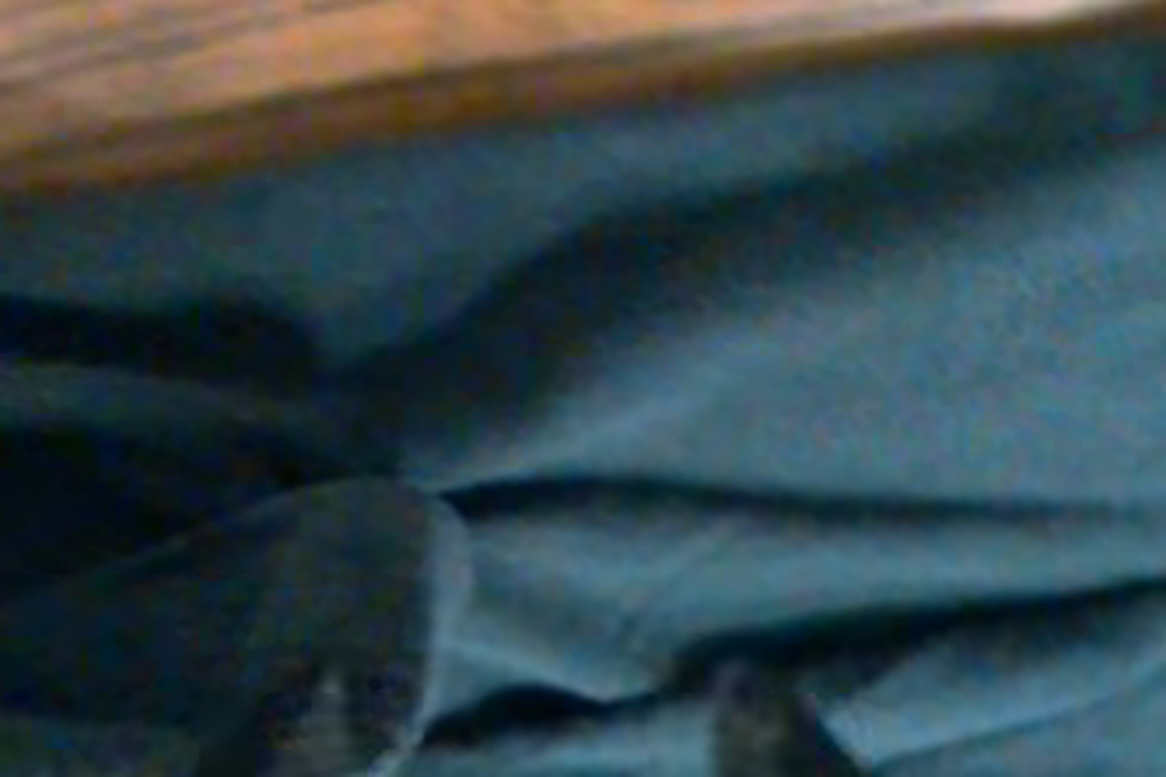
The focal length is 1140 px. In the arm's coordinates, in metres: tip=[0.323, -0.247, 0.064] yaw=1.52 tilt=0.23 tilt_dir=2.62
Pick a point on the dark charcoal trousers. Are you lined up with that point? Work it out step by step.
Dark charcoal trousers: pixel (992, 320)
Spot straight below the gripper: (489, 467)
Offset right in the image ≈ 0.070 m
Offset up in the image ≈ 0.018 m
Image right, in the arm's axes = (cos(yaw), sin(yaw)) = (cos(1.52), sin(1.52)) = (0.051, 0.999)
Image up, in the arm's axes = (-sin(yaw), cos(yaw)) = (-0.999, 0.051)
Move = offset right · image right + offset up · image up = 0.070 · (0.051, 0.999) + 0.018 · (-0.999, 0.051) = (-0.014, 0.071) m
New position = tip + move = (0.323, -0.247) + (-0.014, 0.071) = (0.309, -0.176) m
Length of the move = √((-0.014)² + 0.071²) = 0.072 m
Lined up (within 0.02 m)? 0.072 ≥ 0.02, so no
